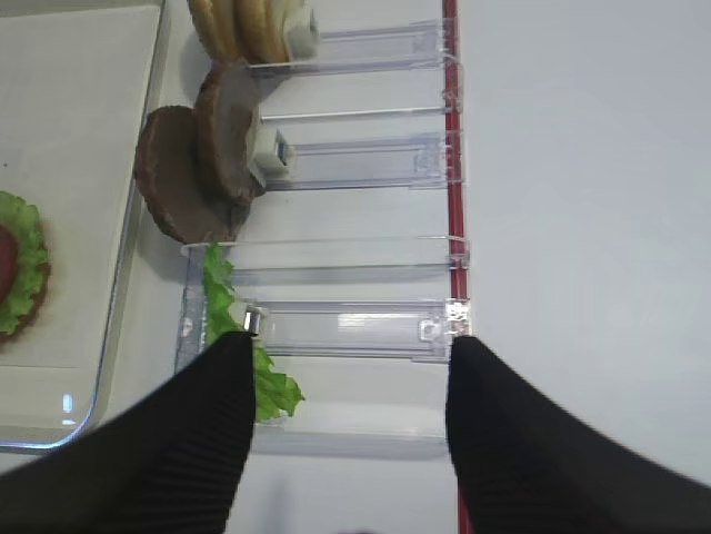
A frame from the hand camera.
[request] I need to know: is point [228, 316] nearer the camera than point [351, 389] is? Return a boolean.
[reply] True
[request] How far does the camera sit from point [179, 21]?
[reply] Around 442 millimetres.
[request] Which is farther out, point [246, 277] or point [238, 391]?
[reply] Point [246, 277], it's more distant.
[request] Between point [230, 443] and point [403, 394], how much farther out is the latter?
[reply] Roughly 225 millimetres.
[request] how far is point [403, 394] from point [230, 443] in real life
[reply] It comes to 236 millimetres.
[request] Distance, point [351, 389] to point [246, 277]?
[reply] Roughly 104 millimetres in a straight line.
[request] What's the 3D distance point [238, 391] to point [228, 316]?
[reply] Around 160 millimetres, point to point.
